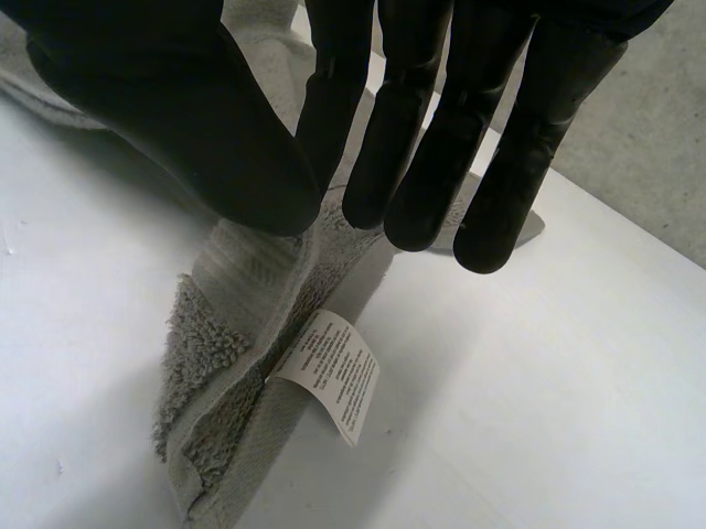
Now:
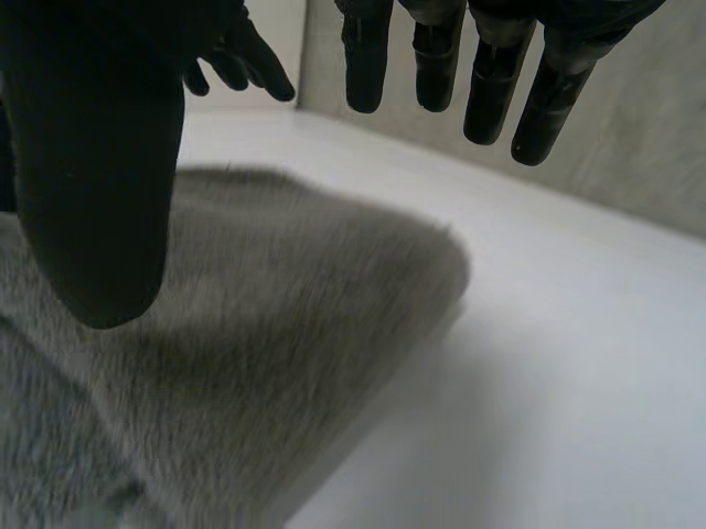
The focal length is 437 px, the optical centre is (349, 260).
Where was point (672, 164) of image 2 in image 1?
[658, 119]
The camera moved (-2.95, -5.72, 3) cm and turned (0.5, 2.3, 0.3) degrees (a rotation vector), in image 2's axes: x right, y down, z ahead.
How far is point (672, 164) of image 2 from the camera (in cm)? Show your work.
In image 1: (658, 119)
Lens distortion: small
With the camera's turn undone = (658, 119) rotated by (-0.5, -2.3, -0.3) degrees = (631, 125)
Shift in x = 631 - 672 = -41 px
Pixels from centre = 631 - 349 = 282 px
Depth = (focal length · move right - pixels from centre · move ahead) / shift = (437 · (-2.95) - 282 · 3) / (-41) = (-1289.15 - 846) / (-41) = -2135.15 / (-41) = 52.1 cm
